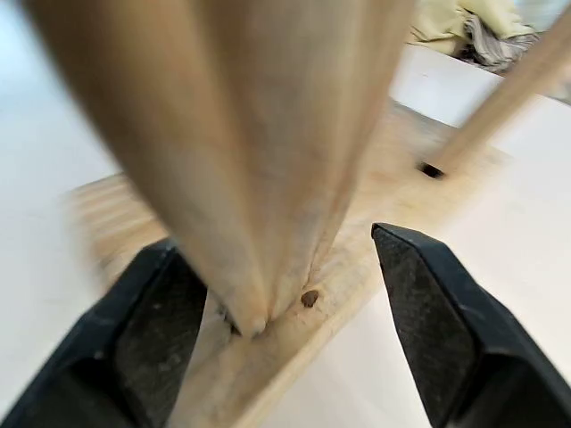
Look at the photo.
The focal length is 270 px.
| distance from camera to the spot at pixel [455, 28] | 41.9 cm. |
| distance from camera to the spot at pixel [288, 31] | 4.9 cm. |
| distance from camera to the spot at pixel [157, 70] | 3.9 cm. |
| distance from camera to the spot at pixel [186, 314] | 7.2 cm. |
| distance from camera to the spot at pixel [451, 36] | 42.7 cm. |
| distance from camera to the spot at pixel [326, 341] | 10.4 cm. |
